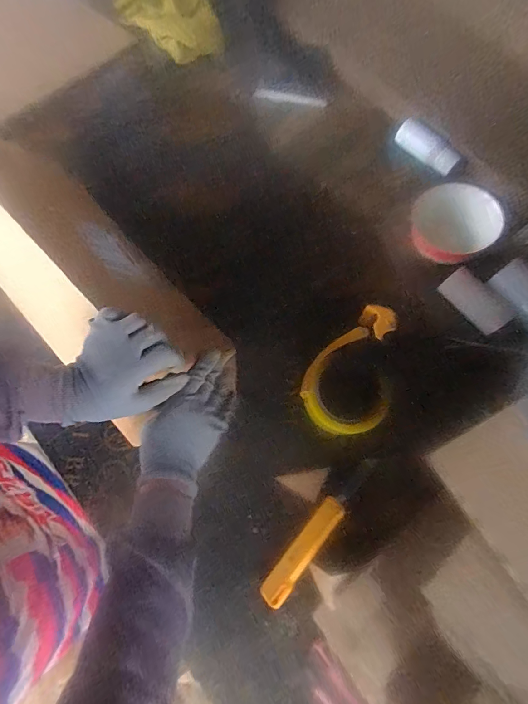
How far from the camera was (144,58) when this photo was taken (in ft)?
2.261

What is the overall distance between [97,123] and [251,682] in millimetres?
972

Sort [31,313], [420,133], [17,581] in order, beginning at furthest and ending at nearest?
[420,133]
[31,313]
[17,581]

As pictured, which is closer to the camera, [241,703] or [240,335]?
[241,703]

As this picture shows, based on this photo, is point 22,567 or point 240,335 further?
point 240,335

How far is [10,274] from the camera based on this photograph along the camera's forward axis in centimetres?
49.9

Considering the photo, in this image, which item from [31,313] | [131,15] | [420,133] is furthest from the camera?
[131,15]

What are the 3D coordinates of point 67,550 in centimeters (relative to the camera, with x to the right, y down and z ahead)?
(-32.2, 32.4, 57.2)

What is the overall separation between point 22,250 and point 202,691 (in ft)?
4.238

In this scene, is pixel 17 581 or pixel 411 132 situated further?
pixel 411 132

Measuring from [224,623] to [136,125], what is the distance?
2.943 ft

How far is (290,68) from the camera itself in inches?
26.54

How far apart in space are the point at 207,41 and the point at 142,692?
3.118 ft

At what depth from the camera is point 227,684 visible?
41.8 centimetres

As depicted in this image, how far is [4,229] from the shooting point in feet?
1.570

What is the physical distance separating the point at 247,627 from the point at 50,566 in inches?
11.07

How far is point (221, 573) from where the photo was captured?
46.2 cm

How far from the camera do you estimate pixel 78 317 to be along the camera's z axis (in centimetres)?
56.5

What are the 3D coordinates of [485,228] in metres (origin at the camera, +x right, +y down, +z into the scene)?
(0.340, -0.189, 0.536)

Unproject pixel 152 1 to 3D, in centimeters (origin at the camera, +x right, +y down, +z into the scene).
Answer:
(-21.5, -67.6, 67.4)

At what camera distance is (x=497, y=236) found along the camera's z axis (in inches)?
20.77

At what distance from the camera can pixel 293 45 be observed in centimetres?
65.9

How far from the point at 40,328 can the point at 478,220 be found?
0.704 metres
